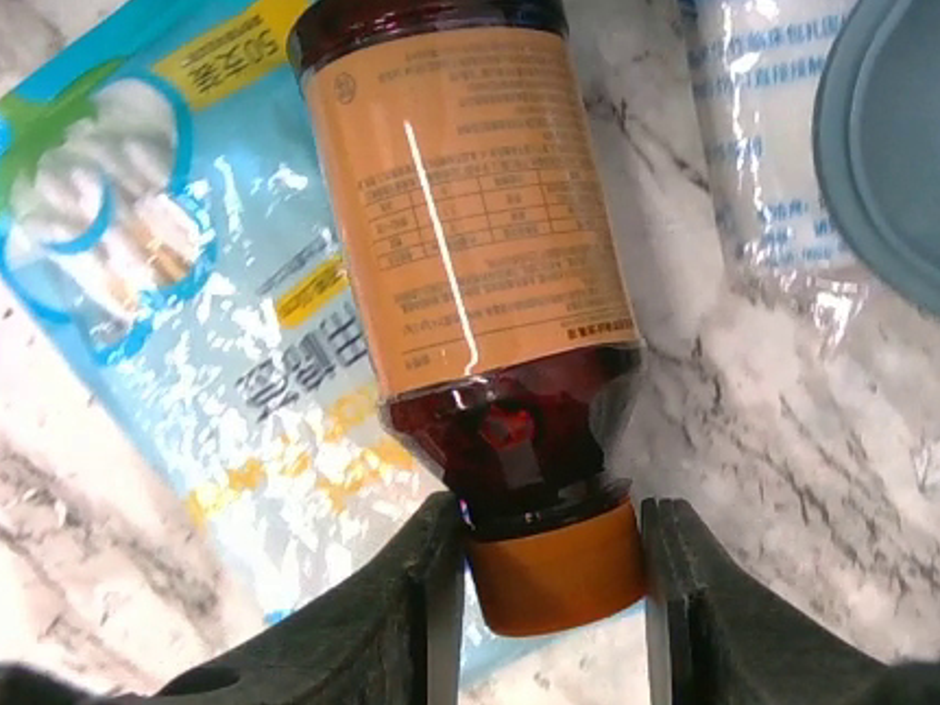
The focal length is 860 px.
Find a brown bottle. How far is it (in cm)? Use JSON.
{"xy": [432, 66], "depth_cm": 11.9}
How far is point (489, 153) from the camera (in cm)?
12.1
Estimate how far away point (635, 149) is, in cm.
16.3
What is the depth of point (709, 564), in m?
0.11
